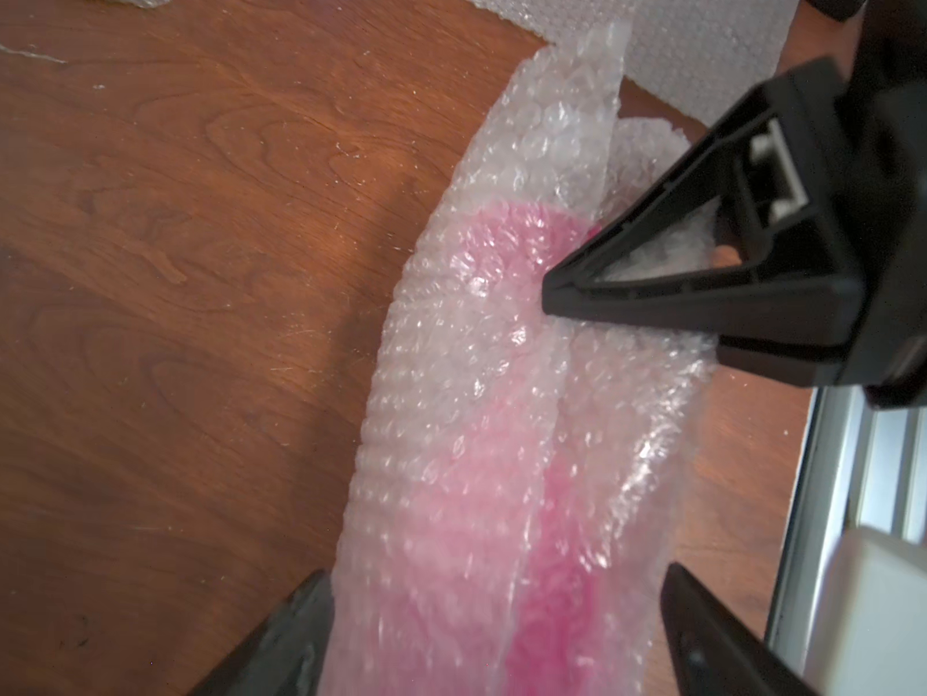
Prompt: Can you tell me how I should move the hand, sideways, vertically and forward or back, to get to the pink goblet at (x=482, y=421)? A rough figure will do.
Response: 0.01 m to the left; 0.01 m up; 0.04 m forward

